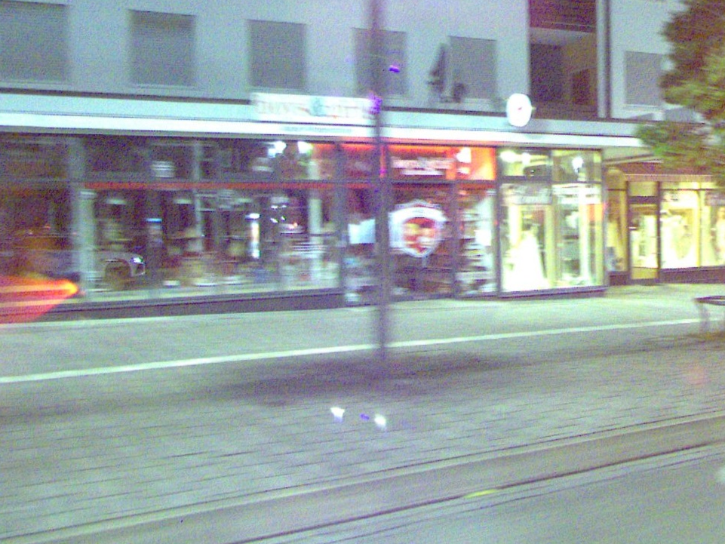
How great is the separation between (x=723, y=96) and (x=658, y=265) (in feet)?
37.8

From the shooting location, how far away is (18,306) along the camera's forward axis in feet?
38.1

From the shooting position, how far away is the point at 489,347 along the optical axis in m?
9.43

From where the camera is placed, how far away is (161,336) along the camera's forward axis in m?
9.70

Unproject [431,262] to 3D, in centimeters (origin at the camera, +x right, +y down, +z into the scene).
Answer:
(157, -21, 1694)

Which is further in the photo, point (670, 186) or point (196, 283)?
point (670, 186)

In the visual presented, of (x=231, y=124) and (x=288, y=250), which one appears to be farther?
(x=288, y=250)

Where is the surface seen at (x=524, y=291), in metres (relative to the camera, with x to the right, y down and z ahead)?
(3.39, 0.39, 15.50)

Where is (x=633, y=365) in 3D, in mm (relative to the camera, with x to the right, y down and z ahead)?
(2992, 986, 8218)

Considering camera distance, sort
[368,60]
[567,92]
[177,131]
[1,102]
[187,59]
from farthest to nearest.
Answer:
[567,92], [187,59], [177,131], [1,102], [368,60]

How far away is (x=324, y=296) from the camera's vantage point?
13643 millimetres

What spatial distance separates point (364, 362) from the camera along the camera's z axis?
27.3ft

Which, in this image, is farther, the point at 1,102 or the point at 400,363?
the point at 1,102

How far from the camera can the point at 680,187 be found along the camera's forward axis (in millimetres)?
21439

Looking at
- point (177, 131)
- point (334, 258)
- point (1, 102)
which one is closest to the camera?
point (1, 102)

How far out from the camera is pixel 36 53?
14.7m

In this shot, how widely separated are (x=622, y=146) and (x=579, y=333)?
28.1ft

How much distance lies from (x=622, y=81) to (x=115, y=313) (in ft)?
48.9

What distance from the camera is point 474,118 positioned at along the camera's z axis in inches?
553

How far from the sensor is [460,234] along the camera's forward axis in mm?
15839

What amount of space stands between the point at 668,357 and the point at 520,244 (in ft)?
27.6

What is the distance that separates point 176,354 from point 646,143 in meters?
7.85

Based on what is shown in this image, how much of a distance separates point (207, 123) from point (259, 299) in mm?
3084
